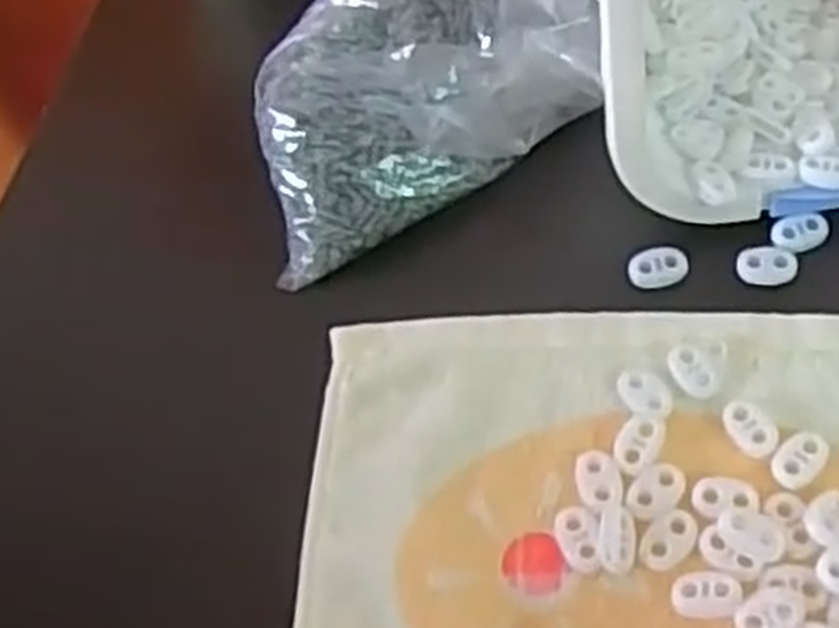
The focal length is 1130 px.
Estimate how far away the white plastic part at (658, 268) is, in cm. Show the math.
Edges: (626, 268), (689, 268)
Physical size ≈ 2.4 cm
Size in the image = 689 - 626 = 63 px
Depth = focal length · physical size / size in the image = 1130 · 2.4 / 63 = 43.0 cm
